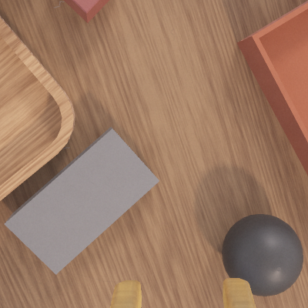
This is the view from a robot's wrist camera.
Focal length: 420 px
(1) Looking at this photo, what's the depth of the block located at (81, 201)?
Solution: 9.9 inches from the camera.
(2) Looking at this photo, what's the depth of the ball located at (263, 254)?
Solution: 9.7 inches from the camera.
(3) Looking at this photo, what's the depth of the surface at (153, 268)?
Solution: 11.4 inches from the camera.
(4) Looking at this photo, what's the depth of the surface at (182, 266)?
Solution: 11.5 inches from the camera.
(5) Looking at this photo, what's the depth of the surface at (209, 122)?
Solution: 11.2 inches from the camera.
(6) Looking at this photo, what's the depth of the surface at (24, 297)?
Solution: 11.0 inches from the camera.
